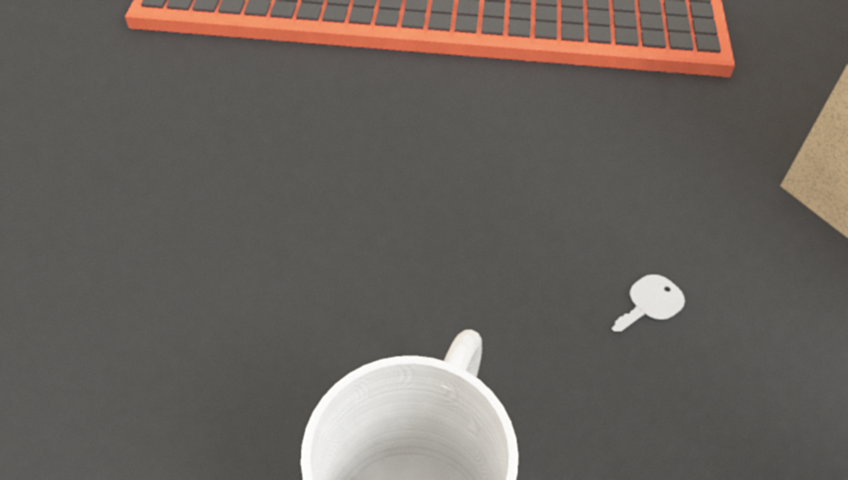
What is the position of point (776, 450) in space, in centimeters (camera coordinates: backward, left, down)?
(-39.2, -17.3, 10.4)

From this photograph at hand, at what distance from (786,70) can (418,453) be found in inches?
15.45

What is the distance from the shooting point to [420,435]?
0.36 meters

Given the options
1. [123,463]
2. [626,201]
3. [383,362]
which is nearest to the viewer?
[383,362]

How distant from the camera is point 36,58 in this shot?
1.848 feet

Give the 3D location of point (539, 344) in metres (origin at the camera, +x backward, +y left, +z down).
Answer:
(-0.427, -0.062, 0.056)

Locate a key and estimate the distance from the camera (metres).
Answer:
(652, 301), 0.442 metres

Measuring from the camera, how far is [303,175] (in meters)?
0.50

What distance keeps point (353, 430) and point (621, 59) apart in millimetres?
346

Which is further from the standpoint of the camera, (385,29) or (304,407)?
(385,29)

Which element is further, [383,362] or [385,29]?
[385,29]

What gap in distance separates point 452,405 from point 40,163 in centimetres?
32.6

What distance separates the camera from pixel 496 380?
1.355 feet

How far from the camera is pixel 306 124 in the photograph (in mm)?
527

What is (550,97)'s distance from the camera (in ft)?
1.80

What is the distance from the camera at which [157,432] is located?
39.2cm

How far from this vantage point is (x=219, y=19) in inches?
22.51

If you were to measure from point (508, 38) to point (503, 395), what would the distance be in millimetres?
273
